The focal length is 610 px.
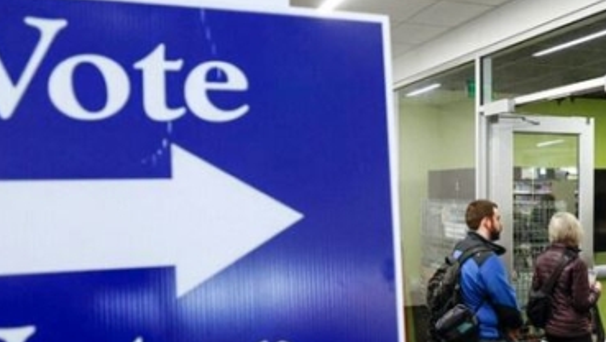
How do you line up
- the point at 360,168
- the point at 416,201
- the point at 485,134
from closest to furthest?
1. the point at 360,168
2. the point at 485,134
3. the point at 416,201

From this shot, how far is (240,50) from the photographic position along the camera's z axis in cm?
76

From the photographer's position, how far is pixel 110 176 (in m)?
0.71

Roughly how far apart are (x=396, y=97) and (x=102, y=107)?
5544mm

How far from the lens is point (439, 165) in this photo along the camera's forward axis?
6.54 m

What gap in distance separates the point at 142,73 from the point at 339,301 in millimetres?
364

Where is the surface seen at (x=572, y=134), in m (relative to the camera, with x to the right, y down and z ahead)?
(2.03, -0.27, 4.43)

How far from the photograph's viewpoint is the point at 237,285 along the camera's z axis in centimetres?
73

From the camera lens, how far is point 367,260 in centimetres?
78

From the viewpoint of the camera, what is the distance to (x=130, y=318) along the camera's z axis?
0.69m

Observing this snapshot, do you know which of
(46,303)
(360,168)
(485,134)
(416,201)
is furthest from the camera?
(416,201)

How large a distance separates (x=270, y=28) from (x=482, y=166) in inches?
153

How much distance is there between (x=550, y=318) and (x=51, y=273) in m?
3.60

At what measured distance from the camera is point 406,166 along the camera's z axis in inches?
260

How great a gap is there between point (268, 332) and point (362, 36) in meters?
0.40

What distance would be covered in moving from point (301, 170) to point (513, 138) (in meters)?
3.91

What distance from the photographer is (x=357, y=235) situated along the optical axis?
2.56 ft

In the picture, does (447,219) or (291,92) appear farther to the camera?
(447,219)

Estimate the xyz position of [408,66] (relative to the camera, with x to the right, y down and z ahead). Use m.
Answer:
(1.00, -0.97, 5.70)

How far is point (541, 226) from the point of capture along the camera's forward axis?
4504 millimetres

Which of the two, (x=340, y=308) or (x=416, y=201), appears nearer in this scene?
(x=340, y=308)

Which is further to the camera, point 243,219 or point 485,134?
point 485,134

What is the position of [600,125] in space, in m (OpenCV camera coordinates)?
(3.53, -0.53, 6.99)
